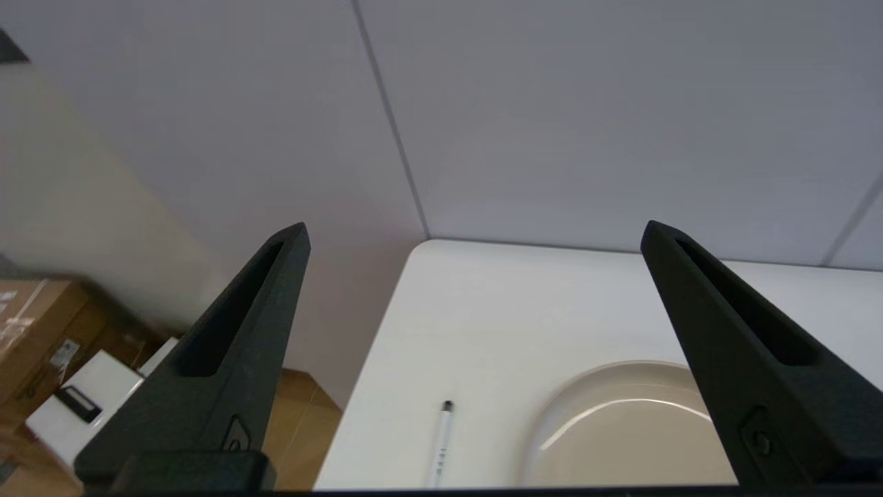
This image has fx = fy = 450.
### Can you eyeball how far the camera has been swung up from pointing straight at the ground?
45°

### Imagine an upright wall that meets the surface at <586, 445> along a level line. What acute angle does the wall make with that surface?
84°

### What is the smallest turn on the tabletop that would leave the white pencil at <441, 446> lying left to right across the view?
79°

